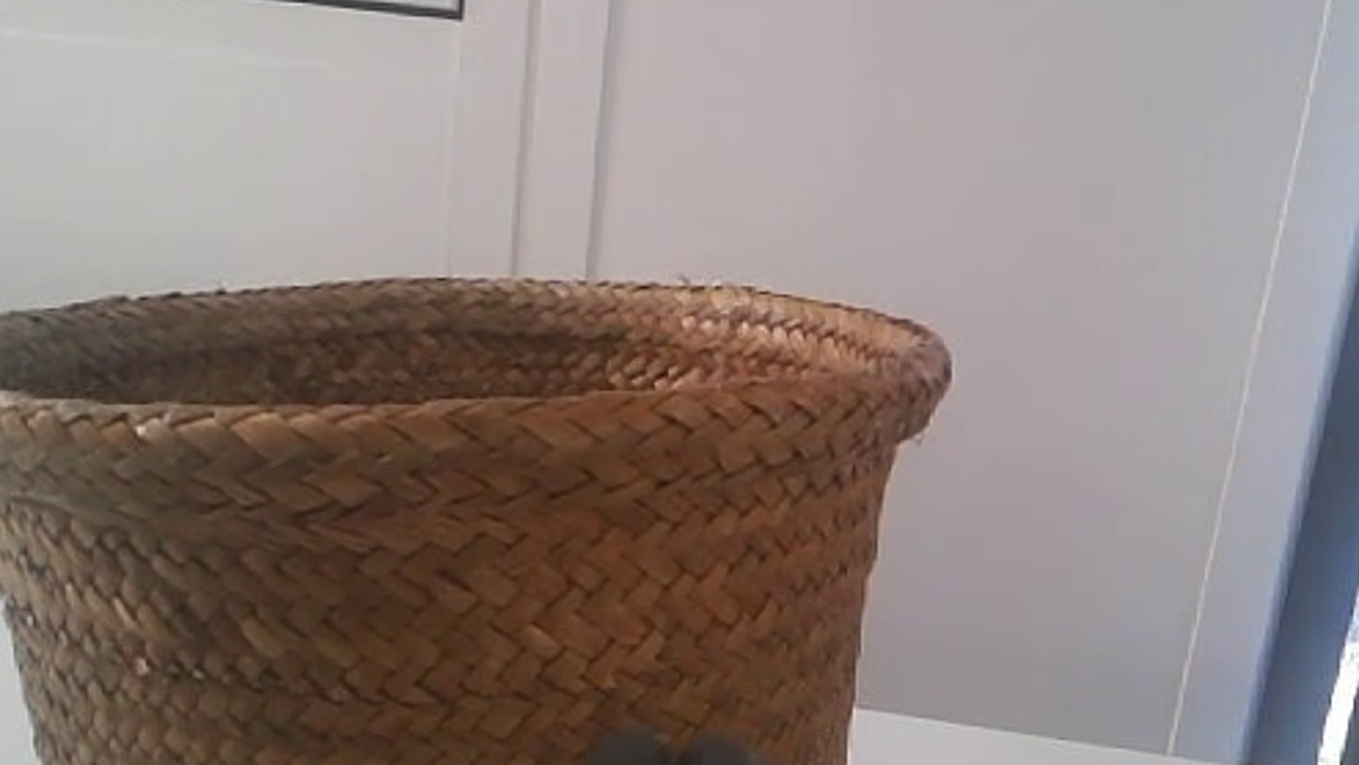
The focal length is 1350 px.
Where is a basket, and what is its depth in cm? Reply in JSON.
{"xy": [405, 672], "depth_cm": 26.0}
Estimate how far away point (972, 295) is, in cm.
95.6
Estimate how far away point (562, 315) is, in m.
0.461
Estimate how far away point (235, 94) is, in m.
1.030
